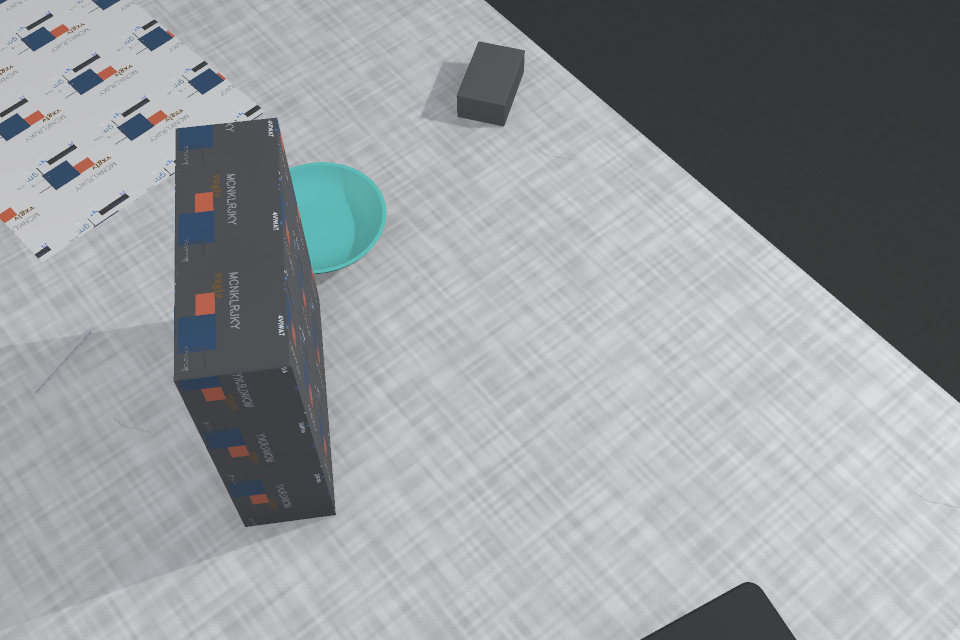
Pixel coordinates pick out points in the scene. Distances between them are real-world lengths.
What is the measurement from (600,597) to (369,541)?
148 millimetres

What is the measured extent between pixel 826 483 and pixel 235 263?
402 millimetres

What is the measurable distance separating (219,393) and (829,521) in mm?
393

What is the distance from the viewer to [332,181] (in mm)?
842

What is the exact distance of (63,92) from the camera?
0.908 m

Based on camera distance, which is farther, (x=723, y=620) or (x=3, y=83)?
(x=3, y=83)

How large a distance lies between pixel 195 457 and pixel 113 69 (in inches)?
14.63

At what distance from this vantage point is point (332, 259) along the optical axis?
2.663 feet

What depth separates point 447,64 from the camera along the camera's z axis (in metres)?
0.923

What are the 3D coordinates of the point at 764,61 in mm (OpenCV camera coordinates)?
(560, -509, 2190)

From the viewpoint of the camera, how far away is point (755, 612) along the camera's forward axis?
2.176 feet

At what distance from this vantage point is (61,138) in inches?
34.69

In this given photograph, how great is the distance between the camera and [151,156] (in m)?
0.871

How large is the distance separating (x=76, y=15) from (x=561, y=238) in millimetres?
472

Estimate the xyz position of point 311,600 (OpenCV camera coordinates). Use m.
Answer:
(-0.103, 0.172, 0.681)

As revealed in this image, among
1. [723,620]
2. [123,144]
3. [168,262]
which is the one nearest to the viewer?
[723,620]

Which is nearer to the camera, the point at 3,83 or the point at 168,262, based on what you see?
the point at 168,262

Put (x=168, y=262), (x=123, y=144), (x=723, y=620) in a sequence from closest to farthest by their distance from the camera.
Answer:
(x=723, y=620) < (x=168, y=262) < (x=123, y=144)

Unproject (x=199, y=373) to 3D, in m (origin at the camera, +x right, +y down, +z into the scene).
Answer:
(-0.138, 0.026, 0.546)

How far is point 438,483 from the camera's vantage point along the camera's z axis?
72.2 centimetres

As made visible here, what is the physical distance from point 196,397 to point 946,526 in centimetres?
47.0

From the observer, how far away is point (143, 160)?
2.850 ft
